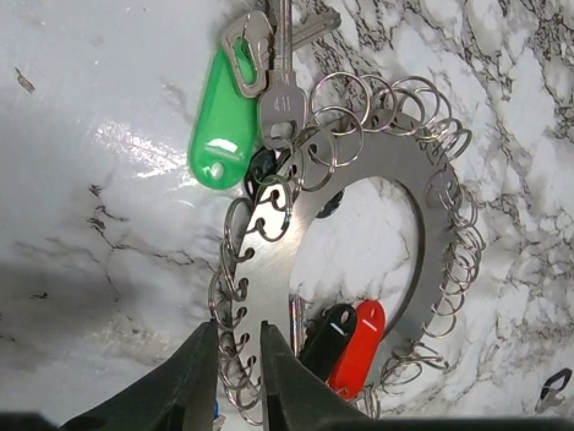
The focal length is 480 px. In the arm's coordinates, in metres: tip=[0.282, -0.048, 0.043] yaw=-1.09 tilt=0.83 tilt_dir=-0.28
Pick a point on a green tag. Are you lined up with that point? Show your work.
Green tag: pixel (223, 118)
Going straight down, the gripper lands at: (191, 307)
Gap right in the picture: about 0.012 m
Gap up in the picture: about 0.065 m
Picture right, in the arm's axes = (cos(yaw), sin(yaw)) = (cos(-1.09), sin(-1.09)) = (0.462, -0.887)
Picture up, in the arm's axes = (-sin(yaw), cos(yaw)) = (0.887, 0.462)
Move = gap right * picture right + gap up * picture up = 0.012 * (0.462, -0.887) + 0.065 * (0.887, 0.462) = (0.063, 0.019) m
Target = tip + move = (0.282, -0.048) + (0.063, 0.019) = (0.345, -0.029) m
Length of the move = sqrt(0.063^2 + 0.019^2) = 0.066 m
Lined up (within 0.02 m)? 0.066 >= 0.02, so no
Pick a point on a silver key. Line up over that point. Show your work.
Silver key: pixel (280, 48)
Going straight down, the gripper lands at: (191, 307)
Gap right in the picture: about 0.034 m
Gap up in the picture: about 0.086 m
Picture right, in the arm's axes = (cos(yaw), sin(yaw)) = (cos(-1.09), sin(-1.09)) = (0.462, -0.887)
Picture up, in the arm's axes = (-sin(yaw), cos(yaw)) = (0.887, 0.462)
Move = gap right * picture right + gap up * picture up = 0.034 * (0.462, -0.887) + 0.086 * (0.887, 0.462) = (0.092, 0.010) m
Target = tip + move = (0.282, -0.048) + (0.092, 0.010) = (0.374, -0.038) m
Length of the move = sqrt(0.092^2 + 0.010^2) = 0.093 m
Lined up before the move (within 0.02 m)? 0.093 >= 0.02, so no
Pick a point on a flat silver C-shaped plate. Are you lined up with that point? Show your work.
Flat silver C-shaped plate: pixel (437, 239)
Going straight down, the gripper lands at: (191, 307)
Gap right in the picture: about 0.138 m
Gap up in the picture: about 0.006 m
Picture right, in the arm's axes = (cos(yaw), sin(yaw)) = (cos(-1.09), sin(-1.09)) = (0.462, -0.887)
Picture up, in the arm's axes = (-sin(yaw), cos(yaw)) = (0.887, 0.462)
Move = gap right * picture right + gap up * picture up = 0.138 * (0.462, -0.887) + 0.006 * (0.887, 0.462) = (0.069, -0.120) m
Target = tip + move = (0.282, -0.048) + (0.069, -0.120) = (0.351, -0.168) m
Length of the move = sqrt(0.069^2 + (-0.120)^2) = 0.138 m
Lined up (within 0.02 m)? 0.138 >= 0.02, so no
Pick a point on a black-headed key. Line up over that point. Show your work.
Black-headed key: pixel (327, 338)
Going straight down, the gripper lands at: (191, 307)
Gap right in the picture: about 0.060 m
Gap up in the picture: about -0.027 m
Picture right, in the arm's axes = (cos(yaw), sin(yaw)) = (cos(-1.09), sin(-1.09)) = (0.462, -0.887)
Picture up, in the arm's axes = (-sin(yaw), cos(yaw)) = (0.887, 0.462)
Move = gap right * picture right + gap up * picture up = 0.060 * (0.462, -0.887) + (-0.027) * (0.887, 0.462) = (0.004, -0.066) m
Target = tip + move = (0.282, -0.048) + (0.004, -0.066) = (0.286, -0.114) m
Length of the move = sqrt(0.004^2 + (-0.066)^2) = 0.066 m
Lined up before the move (within 0.02 m)? 0.066 >= 0.02, so no
